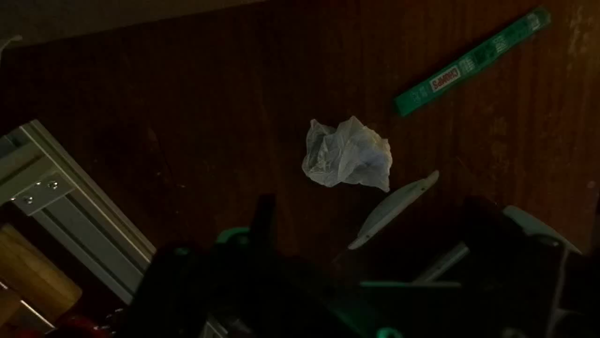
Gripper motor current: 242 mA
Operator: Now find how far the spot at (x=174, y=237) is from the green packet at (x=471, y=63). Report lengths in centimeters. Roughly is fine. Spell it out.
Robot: Fifty-five centimetres
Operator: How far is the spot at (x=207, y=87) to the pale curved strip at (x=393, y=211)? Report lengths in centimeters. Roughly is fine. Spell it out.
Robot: Thirty-five centimetres
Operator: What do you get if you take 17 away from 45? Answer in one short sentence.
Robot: Taking 17 away from 45 leaves 28.
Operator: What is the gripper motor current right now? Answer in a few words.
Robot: 242 mA
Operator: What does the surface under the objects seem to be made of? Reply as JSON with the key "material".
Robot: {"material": "wood"}
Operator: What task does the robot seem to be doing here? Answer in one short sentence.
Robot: It may be picking up or clearing small items from a surface, though no item is clearly being held.
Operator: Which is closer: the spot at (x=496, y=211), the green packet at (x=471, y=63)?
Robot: The spot at (x=496, y=211)
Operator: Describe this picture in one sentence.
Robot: A dimly lit, dark reddish-brown surface holds a long green packet, a crumpled whitish piece of thin material and a pale curved strip, with a metal frame at the left and dark gripper parts along the bottom.
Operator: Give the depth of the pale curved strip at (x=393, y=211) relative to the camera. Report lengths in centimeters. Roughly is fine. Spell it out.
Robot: Fifty-seven centimetres
